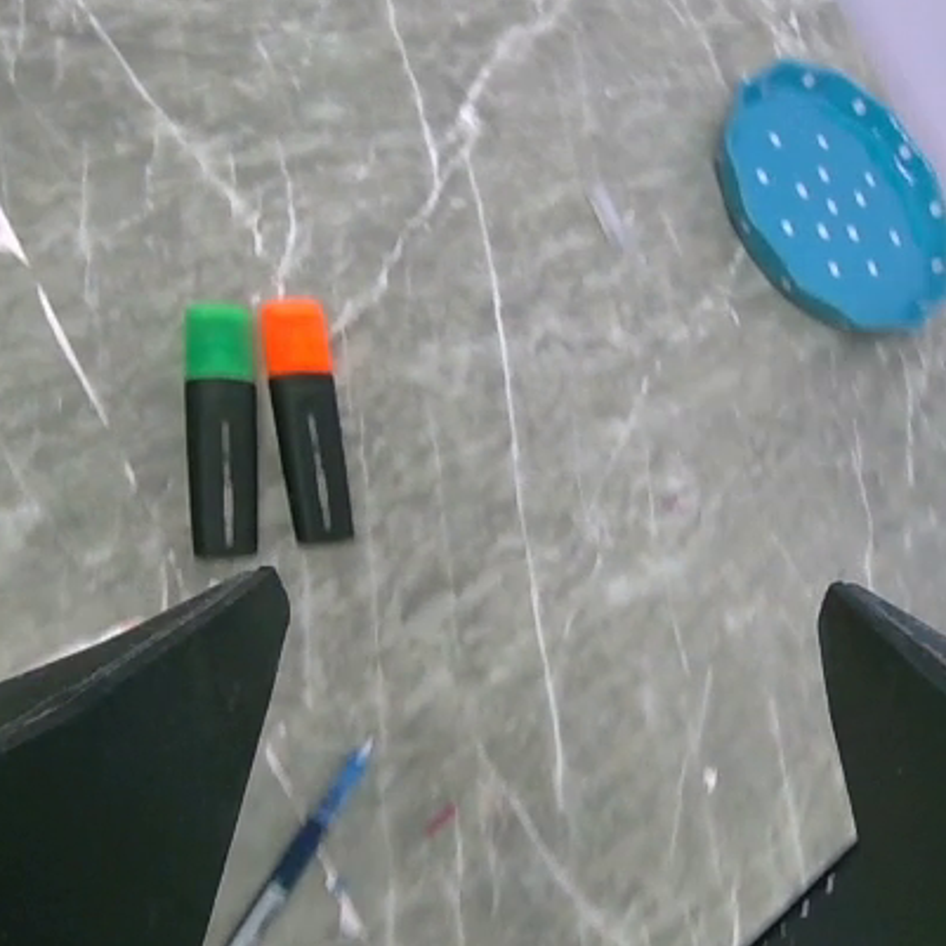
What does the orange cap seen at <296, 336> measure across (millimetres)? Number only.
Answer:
28
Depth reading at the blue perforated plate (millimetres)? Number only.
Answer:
612
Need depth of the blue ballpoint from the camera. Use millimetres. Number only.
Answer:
333
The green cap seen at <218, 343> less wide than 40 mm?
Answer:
Yes.
